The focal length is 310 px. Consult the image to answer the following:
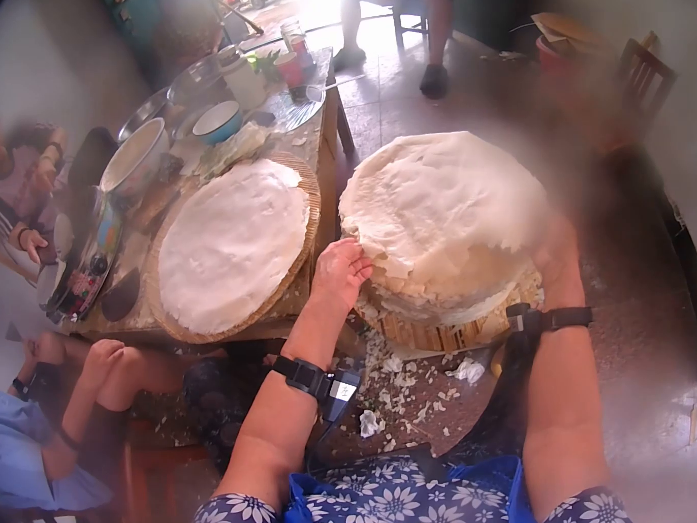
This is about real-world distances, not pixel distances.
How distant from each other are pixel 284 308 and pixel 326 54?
2.680 ft

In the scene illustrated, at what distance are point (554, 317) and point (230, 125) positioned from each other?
0.783 m

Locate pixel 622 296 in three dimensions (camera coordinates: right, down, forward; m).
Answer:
(0.881, 0.114, 0.713)

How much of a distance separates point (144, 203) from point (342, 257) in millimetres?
631

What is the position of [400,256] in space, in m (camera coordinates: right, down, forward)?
(0.081, -0.008, 0.485)

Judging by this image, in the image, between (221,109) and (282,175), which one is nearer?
(282,175)

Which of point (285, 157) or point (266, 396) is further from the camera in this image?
point (285, 157)

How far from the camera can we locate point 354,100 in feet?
4.707

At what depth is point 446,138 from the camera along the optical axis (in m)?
0.554

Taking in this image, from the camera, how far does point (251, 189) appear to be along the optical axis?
569 mm

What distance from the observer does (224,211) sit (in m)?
0.560

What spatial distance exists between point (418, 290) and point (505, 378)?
0.191 meters

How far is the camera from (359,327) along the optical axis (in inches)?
34.95

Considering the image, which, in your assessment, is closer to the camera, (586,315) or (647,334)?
(586,315)

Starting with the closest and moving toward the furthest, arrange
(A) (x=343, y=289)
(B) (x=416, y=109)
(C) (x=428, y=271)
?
(A) (x=343, y=289)
(C) (x=428, y=271)
(B) (x=416, y=109)

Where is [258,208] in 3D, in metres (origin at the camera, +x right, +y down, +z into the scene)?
(-0.164, -0.093, 0.540)

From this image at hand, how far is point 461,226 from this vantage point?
455 millimetres

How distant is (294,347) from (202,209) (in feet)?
1.236

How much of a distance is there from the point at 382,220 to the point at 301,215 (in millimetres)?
137

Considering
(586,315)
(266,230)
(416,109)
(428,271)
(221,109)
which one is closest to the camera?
(586,315)

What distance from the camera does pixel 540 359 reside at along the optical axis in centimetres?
30.3

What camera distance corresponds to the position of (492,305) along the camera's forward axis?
56.3 centimetres

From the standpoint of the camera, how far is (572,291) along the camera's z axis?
0.309 m
